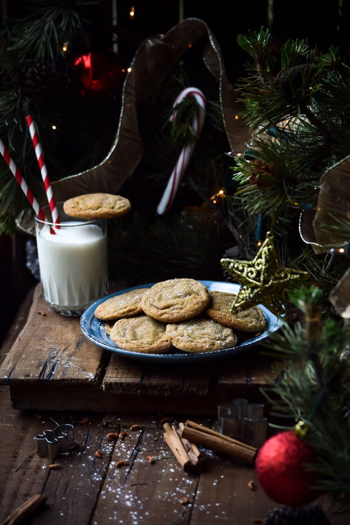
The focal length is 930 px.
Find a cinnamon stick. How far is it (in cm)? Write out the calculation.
Position in the image: (220, 444)
Edge pixels: (182, 430), (255, 458)
Apparent span = √((255 − 182)² + (458 − 430)²) = 78 px
Actual span ≈ 7.2 cm
Distance = focal length × actual span / apparent span = 930 × 7.2 / 78 = 85.8 cm
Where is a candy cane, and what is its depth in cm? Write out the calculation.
Position in the image: (185, 150)
Edge pixels: (165, 212), (198, 89)
Apparent span = √((198 − 165)² + (212 − 89)²) = 127 px
Actual span ≈ 15.4 cm
Distance = focal length × actual span / apparent span = 930 × 15.4 / 127 = 112.8 cm
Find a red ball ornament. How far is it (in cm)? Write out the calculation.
Position in the image: (286, 470)
Edge pixels: (276, 434), (297, 506)
Apparent span = √((297 − 276)² + (506 − 434)²) = 75 px
Actual span ≈ 6.1 cm
Distance = focal length × actual span / apparent span = 930 × 6.1 / 75 = 75.6 cm
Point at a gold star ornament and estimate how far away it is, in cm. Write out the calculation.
Position in the image: (263, 279)
Edge pixels: (223, 268), (305, 278)
Apparent span = √((305 − 223)² + (278 − 268)²) = 83 px
Actual span ≈ 7.9 cm
Distance = focal length × actual span / apparent span = 930 × 7.9 / 83 = 88.5 cm
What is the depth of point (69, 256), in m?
1.05
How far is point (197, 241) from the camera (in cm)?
112.7
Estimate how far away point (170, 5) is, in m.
1.17
